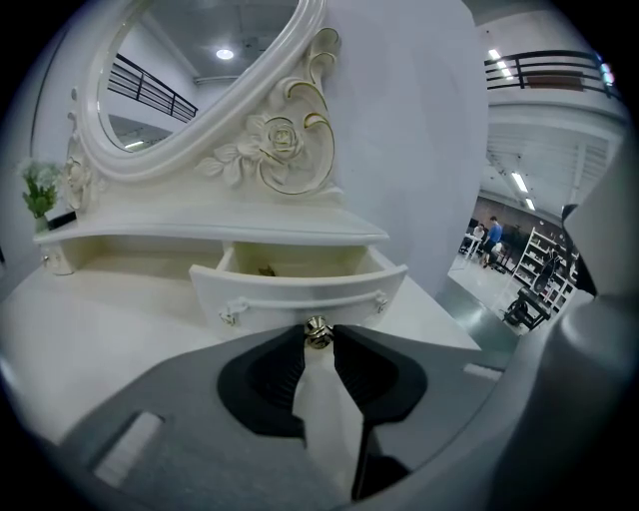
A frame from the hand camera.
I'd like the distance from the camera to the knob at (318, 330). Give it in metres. ~0.096 metres
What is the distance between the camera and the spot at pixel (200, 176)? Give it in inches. ~7.2 inches
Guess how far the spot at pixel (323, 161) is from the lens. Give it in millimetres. ~220 millimetres
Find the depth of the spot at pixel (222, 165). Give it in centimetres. ~18.5 centimetres
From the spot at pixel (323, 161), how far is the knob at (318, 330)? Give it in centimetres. ~23.6 centimetres
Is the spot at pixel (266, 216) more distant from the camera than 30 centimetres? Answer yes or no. No
